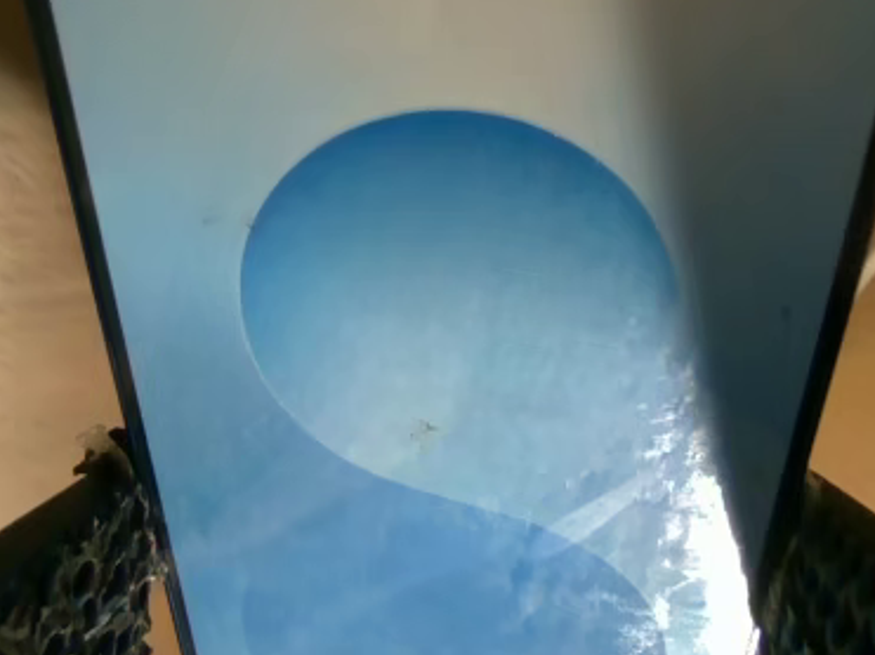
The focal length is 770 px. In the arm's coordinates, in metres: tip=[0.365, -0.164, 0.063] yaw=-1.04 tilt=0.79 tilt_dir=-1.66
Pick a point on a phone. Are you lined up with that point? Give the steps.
Phone: pixel (479, 62)
Spot straight below the gripper: (464, 509)
Gap right in the picture ≈ 0.015 m
Gap up in the picture ≈ 0.051 m
Picture right, in the arm's axes = (cos(yaw), sin(yaw)) = (cos(-1.04), sin(-1.04)) = (0.506, -0.862)
Picture up, in the arm's axes = (-sin(yaw), cos(yaw)) = (0.862, 0.506)
Move = gap right × picture right + gap up × picture up = 0.015 × (0.506, -0.862) + 0.051 × (0.862, 0.506) = (0.052, 0.013) m
Target = tip + move = (0.365, -0.164) + (0.052, 0.013) = (0.417, -0.151) m
Length of the move = √(0.052² + 0.013²) = 0.054 m
Lined up (within 0.02 m)? 0.054 ≥ 0.02, so no
